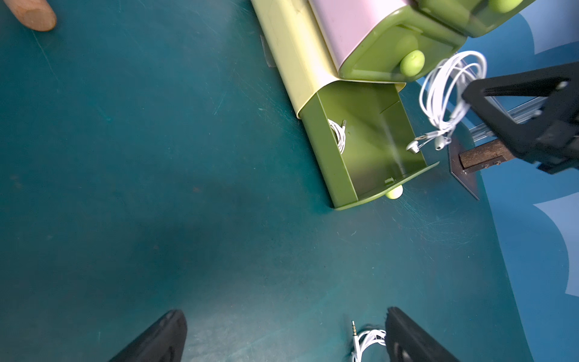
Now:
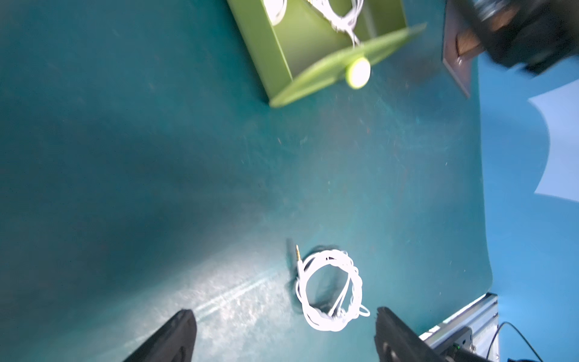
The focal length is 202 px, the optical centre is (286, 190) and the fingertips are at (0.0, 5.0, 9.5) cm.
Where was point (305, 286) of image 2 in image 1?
[360, 359]
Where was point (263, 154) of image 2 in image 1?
[327, 243]
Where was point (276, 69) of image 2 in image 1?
[346, 191]
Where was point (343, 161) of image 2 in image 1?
[383, 251]
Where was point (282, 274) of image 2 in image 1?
[340, 346]
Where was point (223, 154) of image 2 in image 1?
[303, 241]
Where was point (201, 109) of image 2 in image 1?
[292, 211]
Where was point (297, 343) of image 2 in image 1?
out of view
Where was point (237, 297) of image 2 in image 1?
out of view
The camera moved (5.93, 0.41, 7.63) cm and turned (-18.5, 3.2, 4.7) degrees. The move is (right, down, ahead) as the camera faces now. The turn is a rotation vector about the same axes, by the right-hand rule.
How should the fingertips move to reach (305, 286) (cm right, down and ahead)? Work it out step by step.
Same point in image 1: (360, 359)
Lens distortion: small
Corrected for the turn = (360, 359) rotated by (18.5, -3.2, -4.7) degrees = (345, 263)
Disparity in x = 345 − 305 = 40 px
Pixels from centre = 345 − 286 = 59 px
Depth = (focal length × move right − pixels from centre × move ahead) ÷ disparity = (202 × 5.93 − 59 × 7.63) ÷ 40 = (1197.86 − 450.17) ÷ 40 = 747.69 ÷ 40 = 18.7 cm
Right of the camera ≈ 1.8 cm
Down from the camera ≈ 8.3 cm
Offset = (right, down, depth) − fingertips = (1.8, 8.3, 18.7) − (0.0, 5.0, 9.5) = (1.8, 3.3, 9.2) cm
Between the fingers? no
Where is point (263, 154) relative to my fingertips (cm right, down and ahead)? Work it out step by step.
Same point in image 1: (327, 243)
Lens distortion: small
Corrected for the turn = (327, 243) rotated by (18.5, -3.2, -4.7) degrees = (316, 174)
Disparity in x = 316 − 263 = 53 px
Pixels from centre = 316 − 286 = 30 px
Depth = (focal length × move right − pixels from centre × move ahead) ÷ disparity = (202 × 5.93 − 30 × 7.63) ÷ 53 = (1197.86 − 228.9) ÷ 53 = 968.96 ÷ 53 = 18.3 cm
Right of the camera ≈ -2.1 cm
Down from the camera ≈ -3.1 cm
Offset = (right, down, depth) − fingertips = (-2.1, -3.1, 18.3) − (0.0, 5.0, 9.5) = (-2.1, -8.1, 8.8) cm
Between the fingers? no
